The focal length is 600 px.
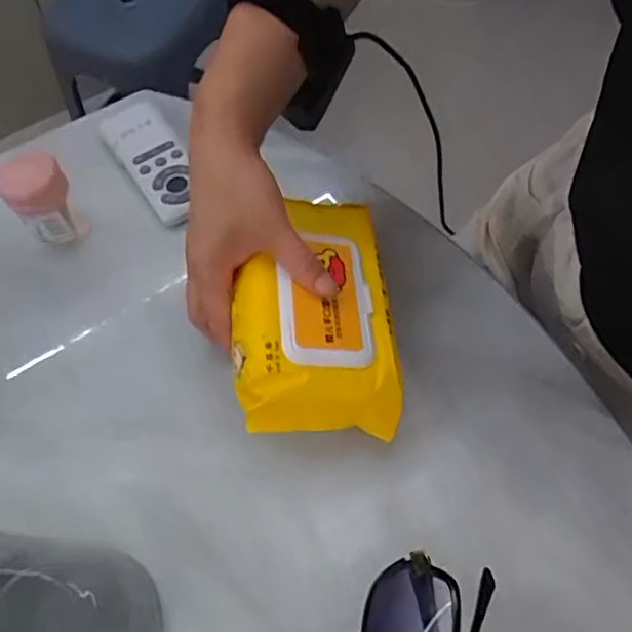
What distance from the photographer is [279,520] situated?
39.3cm

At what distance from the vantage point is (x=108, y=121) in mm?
563

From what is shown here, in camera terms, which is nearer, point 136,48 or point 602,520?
point 602,520

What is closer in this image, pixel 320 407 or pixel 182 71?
pixel 320 407

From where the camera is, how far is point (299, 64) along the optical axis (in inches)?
15.18

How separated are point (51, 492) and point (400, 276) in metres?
0.300

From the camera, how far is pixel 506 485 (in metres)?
0.400

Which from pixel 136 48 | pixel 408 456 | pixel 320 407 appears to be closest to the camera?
pixel 320 407

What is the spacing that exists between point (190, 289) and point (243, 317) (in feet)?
0.203

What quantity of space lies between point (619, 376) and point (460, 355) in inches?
6.13

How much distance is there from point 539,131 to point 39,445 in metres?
0.555

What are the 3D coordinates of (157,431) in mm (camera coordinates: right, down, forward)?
(-114, 83, 429)

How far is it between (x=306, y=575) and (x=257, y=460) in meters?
0.081

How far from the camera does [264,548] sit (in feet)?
1.270

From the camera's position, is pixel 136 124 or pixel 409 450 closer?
pixel 409 450

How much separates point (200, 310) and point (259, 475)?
12.0cm

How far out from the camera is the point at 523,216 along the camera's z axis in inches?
22.47

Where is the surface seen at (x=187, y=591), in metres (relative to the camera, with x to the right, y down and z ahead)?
(-0.081, 0.174, 0.376)

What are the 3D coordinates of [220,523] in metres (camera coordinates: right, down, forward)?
(-0.064, 0.138, 0.395)

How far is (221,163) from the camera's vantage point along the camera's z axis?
0.353 meters

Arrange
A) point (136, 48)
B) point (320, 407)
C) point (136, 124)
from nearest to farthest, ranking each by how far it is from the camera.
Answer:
1. point (320, 407)
2. point (136, 124)
3. point (136, 48)

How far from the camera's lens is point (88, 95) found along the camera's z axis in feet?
5.706

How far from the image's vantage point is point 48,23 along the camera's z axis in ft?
3.844
